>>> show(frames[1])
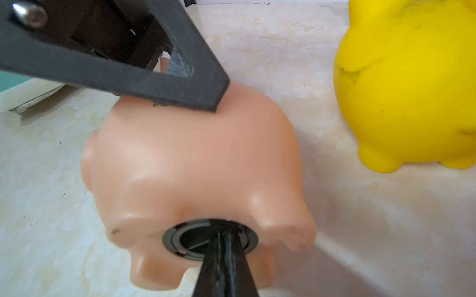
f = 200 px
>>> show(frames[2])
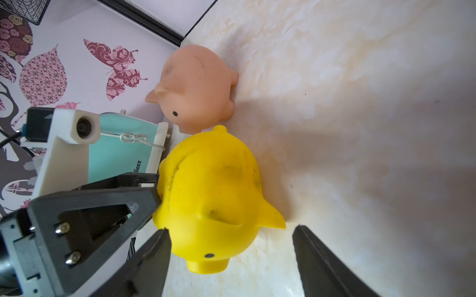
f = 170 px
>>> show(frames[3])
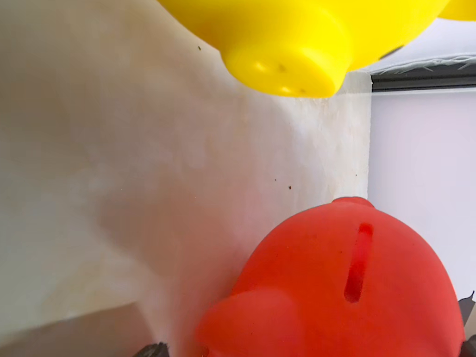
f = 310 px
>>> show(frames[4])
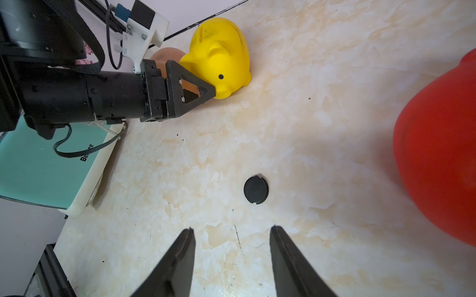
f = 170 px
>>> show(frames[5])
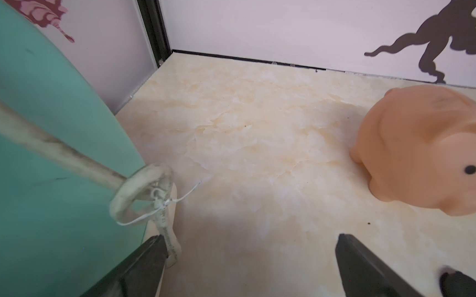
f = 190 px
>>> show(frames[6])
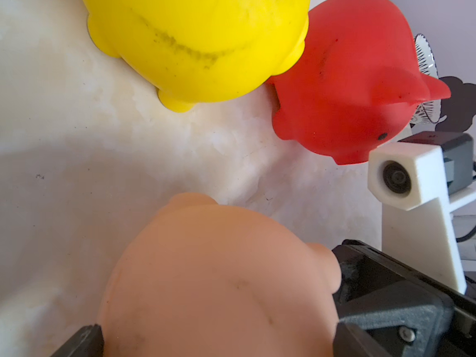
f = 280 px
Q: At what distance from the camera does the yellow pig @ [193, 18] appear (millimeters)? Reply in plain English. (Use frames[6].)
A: The yellow pig @ [193, 18] appears at a camera distance of 108 mm.
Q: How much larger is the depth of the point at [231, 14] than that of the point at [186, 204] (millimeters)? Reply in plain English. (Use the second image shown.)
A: The depth of the point at [231, 14] exceeds that of the point at [186, 204] by 216 mm.
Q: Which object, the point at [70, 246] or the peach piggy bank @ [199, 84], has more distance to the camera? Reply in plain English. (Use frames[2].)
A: Given the point at [70, 246] and the peach piggy bank @ [199, 84], the farther one from the lens is the peach piggy bank @ [199, 84].
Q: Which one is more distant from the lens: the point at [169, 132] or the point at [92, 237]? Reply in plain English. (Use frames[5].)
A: Ranking the point at [169, 132] and the point at [92, 237] by depth, the farther comes out as the point at [169, 132].
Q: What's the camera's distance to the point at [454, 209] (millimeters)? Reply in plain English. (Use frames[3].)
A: The distance between the lens and the point at [454, 209] is 581 mm.
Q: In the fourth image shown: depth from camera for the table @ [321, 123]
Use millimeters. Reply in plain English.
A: Seen from the camera, the table @ [321, 123] lies at a depth of 222 mm.
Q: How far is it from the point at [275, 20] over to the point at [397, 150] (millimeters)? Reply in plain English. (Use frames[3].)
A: The estimated distance from the point at [397, 150] to the point at [275, 20] is 696 mm.
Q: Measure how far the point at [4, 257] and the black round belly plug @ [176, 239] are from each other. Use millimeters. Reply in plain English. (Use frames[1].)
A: The real-world distance between the point at [4, 257] and the black round belly plug @ [176, 239] is approximately 210 mm.
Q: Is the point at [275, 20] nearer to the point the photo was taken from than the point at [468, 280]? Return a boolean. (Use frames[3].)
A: true
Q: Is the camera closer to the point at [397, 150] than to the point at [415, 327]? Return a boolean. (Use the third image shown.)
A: false
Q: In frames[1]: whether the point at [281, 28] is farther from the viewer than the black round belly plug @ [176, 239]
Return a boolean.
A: true
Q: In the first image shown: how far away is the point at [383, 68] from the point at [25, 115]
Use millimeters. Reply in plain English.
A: The point at [383, 68] lies at a distance from the point at [25, 115] of about 543 mm.
